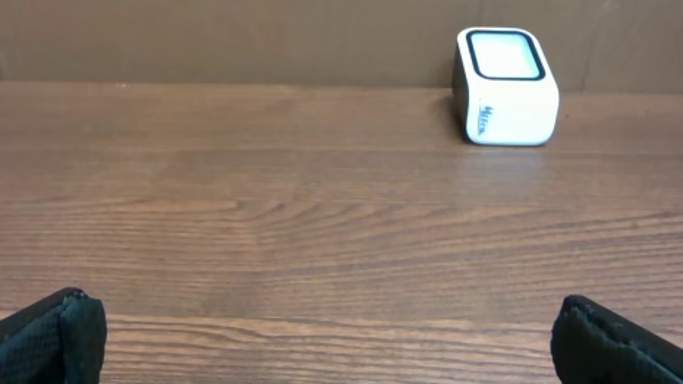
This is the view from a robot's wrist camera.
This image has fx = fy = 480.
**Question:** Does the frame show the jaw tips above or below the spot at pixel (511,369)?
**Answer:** Above.

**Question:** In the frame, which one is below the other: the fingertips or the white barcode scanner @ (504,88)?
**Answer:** The fingertips.

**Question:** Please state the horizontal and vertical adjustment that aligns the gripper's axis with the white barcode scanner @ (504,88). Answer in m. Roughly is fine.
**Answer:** Right 0.18 metres, then down 0.08 metres.

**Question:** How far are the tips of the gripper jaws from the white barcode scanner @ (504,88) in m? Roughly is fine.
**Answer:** Approximately 0.43 metres.

